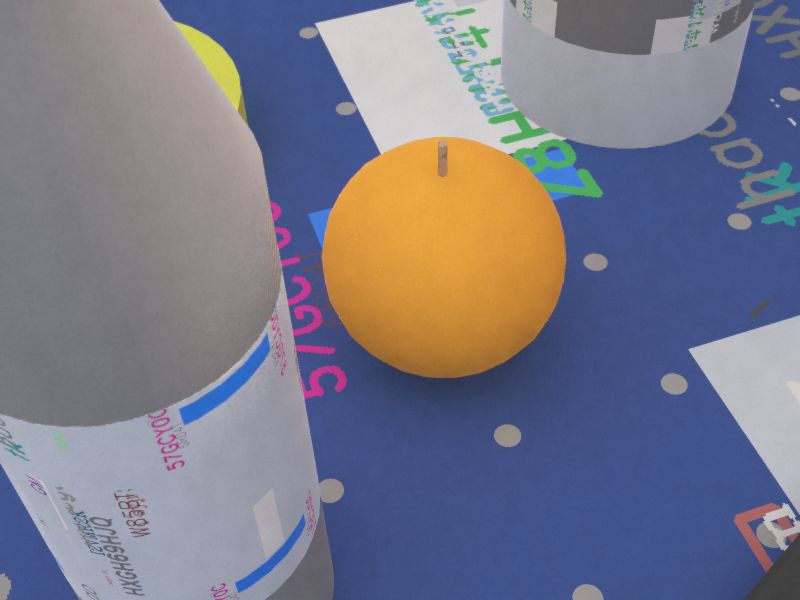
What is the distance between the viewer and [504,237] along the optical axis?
27.6cm

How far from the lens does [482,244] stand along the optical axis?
274 millimetres

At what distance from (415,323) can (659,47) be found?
13.9 centimetres

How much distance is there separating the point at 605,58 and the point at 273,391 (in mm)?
210

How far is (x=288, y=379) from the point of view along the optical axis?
200 millimetres

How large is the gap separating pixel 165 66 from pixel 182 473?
0.072 metres

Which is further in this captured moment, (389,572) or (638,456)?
(638,456)

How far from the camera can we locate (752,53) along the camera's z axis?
41.7cm

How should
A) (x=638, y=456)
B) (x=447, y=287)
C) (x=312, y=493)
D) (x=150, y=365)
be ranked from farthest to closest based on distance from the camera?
(x=638, y=456) → (x=447, y=287) → (x=312, y=493) → (x=150, y=365)

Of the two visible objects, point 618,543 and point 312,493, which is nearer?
point 312,493

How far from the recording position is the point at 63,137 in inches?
5.52

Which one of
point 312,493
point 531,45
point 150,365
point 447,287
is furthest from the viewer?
point 531,45

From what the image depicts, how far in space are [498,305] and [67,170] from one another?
0.153 meters

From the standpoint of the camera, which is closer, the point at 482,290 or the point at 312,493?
the point at 312,493

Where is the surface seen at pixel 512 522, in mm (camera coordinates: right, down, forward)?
(30, 59, 285)

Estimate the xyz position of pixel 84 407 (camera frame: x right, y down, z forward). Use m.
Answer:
(-0.049, 0.017, 0.166)

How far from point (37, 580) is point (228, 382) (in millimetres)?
134

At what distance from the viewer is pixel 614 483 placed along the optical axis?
0.292 m

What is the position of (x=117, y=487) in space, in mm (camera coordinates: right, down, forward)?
(-48, 32, 183)

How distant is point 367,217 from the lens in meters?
0.282

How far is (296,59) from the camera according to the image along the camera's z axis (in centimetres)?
42.5

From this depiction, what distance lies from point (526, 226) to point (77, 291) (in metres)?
0.153

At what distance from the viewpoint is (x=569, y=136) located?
0.386 meters
